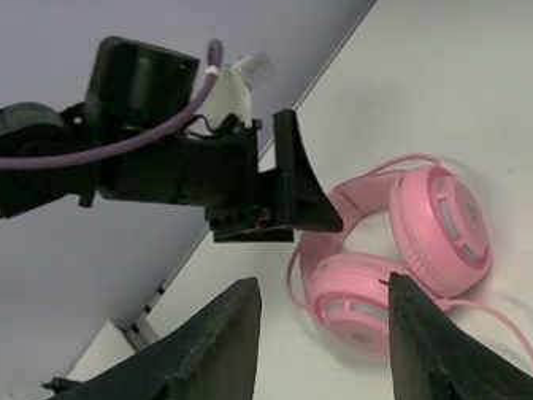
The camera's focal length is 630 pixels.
tool tip to the headphones at pixel [398, 243] along axis ... 19.7 cm.
fingertip-to-headphones at pixel [398, 243] lateral offset ... 4.5 cm right.
